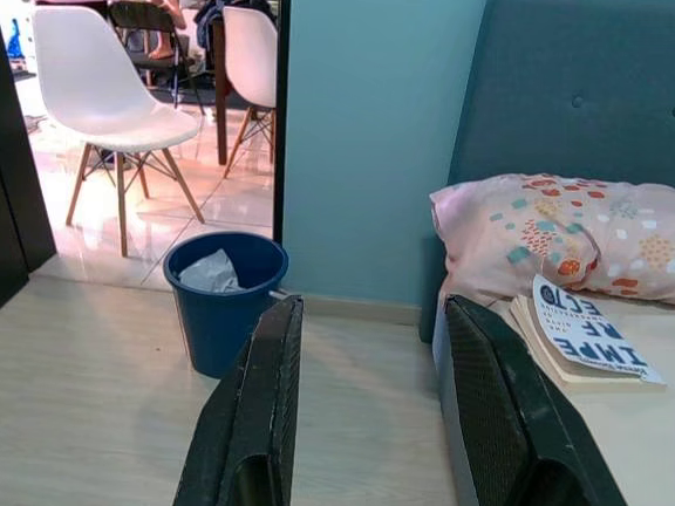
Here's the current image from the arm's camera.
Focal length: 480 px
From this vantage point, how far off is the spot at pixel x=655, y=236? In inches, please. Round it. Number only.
31
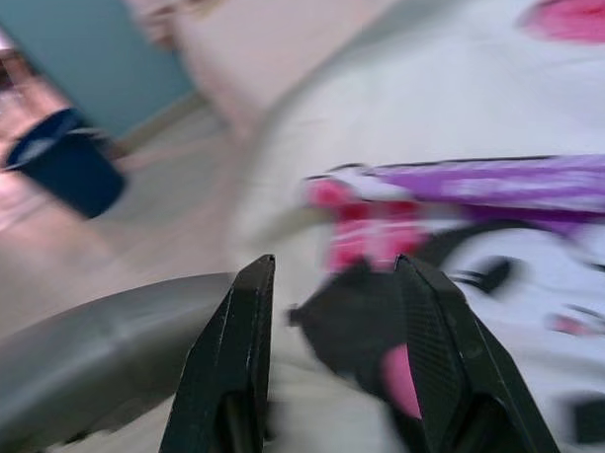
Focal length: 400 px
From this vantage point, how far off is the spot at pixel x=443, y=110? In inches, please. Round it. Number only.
9
